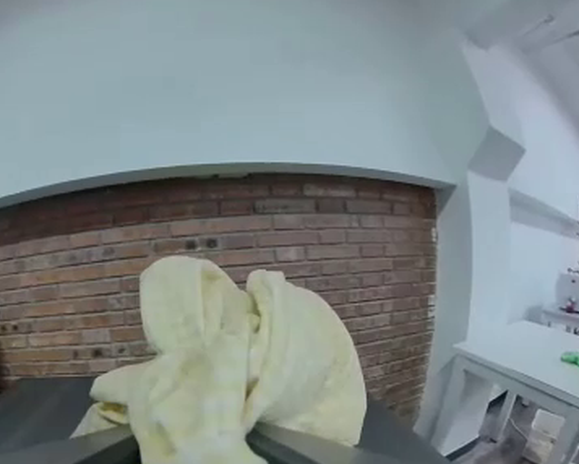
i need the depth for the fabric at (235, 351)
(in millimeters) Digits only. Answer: 87
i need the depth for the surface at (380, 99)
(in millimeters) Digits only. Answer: 971
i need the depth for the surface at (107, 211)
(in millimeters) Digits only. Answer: 667
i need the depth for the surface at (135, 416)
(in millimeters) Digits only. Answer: 60
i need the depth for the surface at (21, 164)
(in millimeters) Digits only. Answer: 471
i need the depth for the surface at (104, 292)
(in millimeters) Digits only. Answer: 628
